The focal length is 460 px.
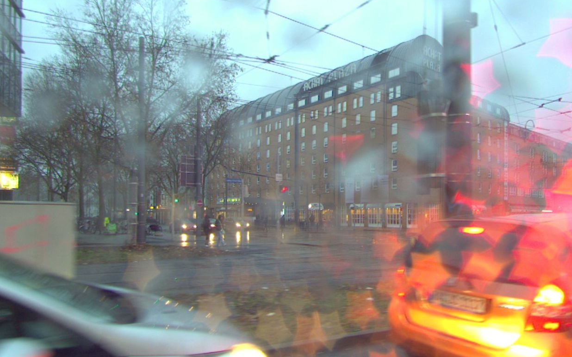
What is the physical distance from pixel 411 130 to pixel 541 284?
4.59 meters

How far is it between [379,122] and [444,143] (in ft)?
230

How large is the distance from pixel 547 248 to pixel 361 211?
250ft

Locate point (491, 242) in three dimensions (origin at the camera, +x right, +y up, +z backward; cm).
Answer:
(177, -53, -404)

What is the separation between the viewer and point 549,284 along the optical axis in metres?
3.19

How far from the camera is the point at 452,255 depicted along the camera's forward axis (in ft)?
13.8

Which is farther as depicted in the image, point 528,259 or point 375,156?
point 375,156

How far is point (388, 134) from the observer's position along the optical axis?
7428 centimetres

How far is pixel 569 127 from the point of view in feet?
41.0

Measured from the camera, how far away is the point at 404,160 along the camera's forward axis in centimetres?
755

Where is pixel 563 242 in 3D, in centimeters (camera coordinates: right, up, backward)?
(194, -44, -332)

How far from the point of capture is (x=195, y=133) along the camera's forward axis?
3905 centimetres

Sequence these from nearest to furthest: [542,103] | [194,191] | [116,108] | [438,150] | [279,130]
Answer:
[438,150]
[542,103]
[279,130]
[116,108]
[194,191]

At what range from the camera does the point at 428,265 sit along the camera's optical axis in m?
3.73

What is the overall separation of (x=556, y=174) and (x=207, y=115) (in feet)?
97.9

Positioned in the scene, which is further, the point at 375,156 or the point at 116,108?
the point at 375,156

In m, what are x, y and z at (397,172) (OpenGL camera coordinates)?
(1.78, 0.09, -7.47)

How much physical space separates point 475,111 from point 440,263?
439 centimetres

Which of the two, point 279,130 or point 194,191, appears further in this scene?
point 194,191

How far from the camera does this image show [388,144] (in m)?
74.3

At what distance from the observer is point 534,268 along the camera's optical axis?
3259 millimetres

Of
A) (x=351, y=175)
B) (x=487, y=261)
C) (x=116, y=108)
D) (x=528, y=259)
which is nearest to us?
(x=528, y=259)

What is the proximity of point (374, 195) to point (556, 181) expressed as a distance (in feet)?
209
